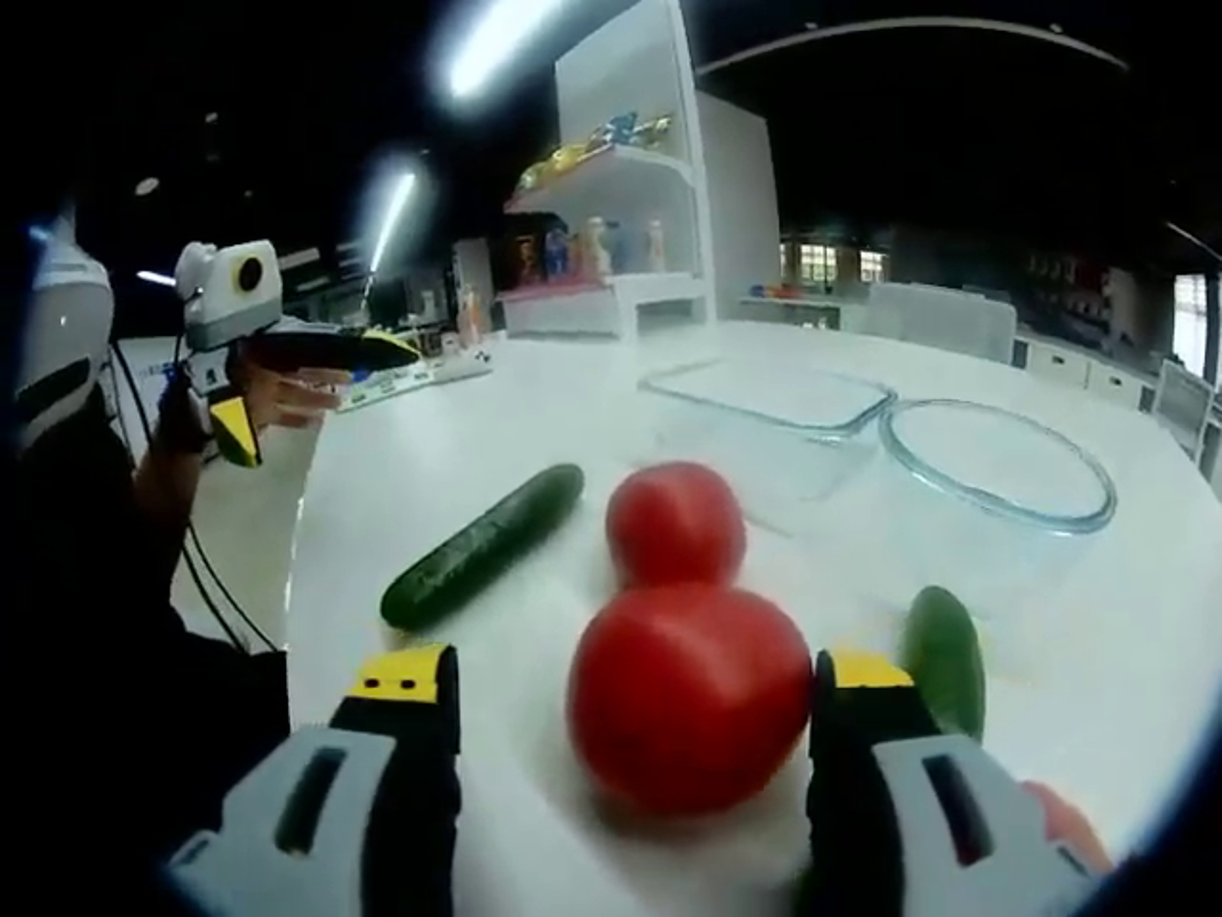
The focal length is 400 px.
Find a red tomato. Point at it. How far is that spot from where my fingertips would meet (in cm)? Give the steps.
Where the fingertips would meet: at (664, 624), depth ≈ 12.8 cm
Red tomato: at (676, 530), depth ≈ 16.4 cm
Forward = object depth - fingertip depth = 16.4 - 12.8 = 3.6 cm
Right of the fingertips ≈ 0.8 cm
Down from the fingertips ≈ -2.6 cm
Total distance = √(forward² + right² + down²) = √(3.6² + 0.8² + (-2.6)²) = 4.5 cm
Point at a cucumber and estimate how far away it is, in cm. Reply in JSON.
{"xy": [440, 583], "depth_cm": 17.6}
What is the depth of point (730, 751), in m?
0.072
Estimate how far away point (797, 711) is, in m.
0.080
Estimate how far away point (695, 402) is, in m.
0.280
